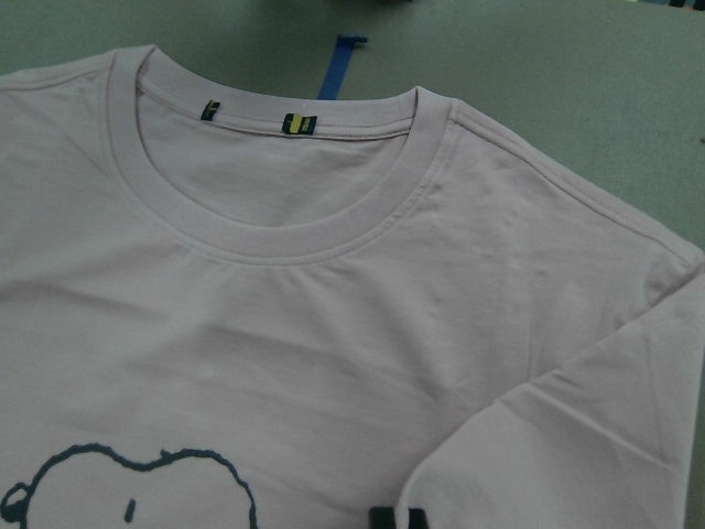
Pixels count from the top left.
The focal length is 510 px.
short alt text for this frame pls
Pale pink T-shirt on green surface
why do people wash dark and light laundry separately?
To keep dye from the dark items from staining the light ones.
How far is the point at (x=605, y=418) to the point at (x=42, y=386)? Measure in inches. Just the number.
9.8
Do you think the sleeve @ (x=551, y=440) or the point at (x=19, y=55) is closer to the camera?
sleeve @ (x=551, y=440)
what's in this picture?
A pale pink crew-neck shirt with a dark line drawing on the front lies on a greenish surface, with a strip of blue tape behind it.
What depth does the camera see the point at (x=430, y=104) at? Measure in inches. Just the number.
10.4
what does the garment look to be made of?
It looks like a soft knit fabric, probably cotton jersey.
